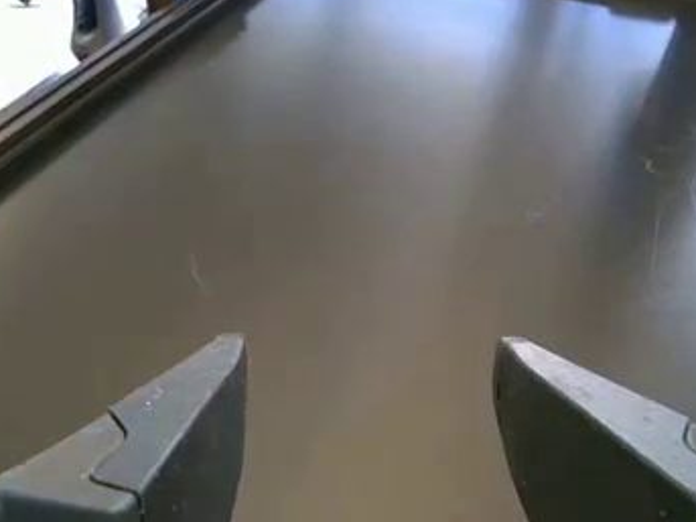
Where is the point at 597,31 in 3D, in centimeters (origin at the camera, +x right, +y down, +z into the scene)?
(19.0, -17.5, 51.6)

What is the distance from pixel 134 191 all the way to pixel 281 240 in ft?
0.313

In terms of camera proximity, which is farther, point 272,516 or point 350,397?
point 350,397

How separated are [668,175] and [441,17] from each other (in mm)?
226

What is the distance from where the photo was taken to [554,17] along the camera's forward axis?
0.532 m

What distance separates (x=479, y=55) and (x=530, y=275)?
217 mm

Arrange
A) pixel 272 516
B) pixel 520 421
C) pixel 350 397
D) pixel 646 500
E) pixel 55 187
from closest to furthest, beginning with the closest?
pixel 646 500 < pixel 520 421 < pixel 272 516 < pixel 350 397 < pixel 55 187

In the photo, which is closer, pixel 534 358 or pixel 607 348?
pixel 534 358

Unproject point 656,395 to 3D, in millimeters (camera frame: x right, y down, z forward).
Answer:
(130, 57, 290)

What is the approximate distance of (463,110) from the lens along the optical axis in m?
0.438

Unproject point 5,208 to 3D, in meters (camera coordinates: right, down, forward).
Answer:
(-0.197, -0.030, 0.360)

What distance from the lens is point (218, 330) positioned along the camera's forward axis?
12.07 inches

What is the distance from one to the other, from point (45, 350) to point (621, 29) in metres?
0.470

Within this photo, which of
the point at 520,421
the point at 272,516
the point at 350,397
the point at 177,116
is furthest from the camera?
the point at 177,116

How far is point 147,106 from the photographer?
0.433 metres

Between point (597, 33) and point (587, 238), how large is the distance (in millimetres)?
235

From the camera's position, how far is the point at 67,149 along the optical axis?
39.9 cm

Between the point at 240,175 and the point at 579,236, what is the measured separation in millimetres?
191

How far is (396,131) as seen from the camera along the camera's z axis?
420 mm

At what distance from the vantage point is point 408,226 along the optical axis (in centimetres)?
35.9

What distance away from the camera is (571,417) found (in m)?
0.079

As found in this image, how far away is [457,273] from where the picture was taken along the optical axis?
33.6 cm

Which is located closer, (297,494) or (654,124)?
(297,494)
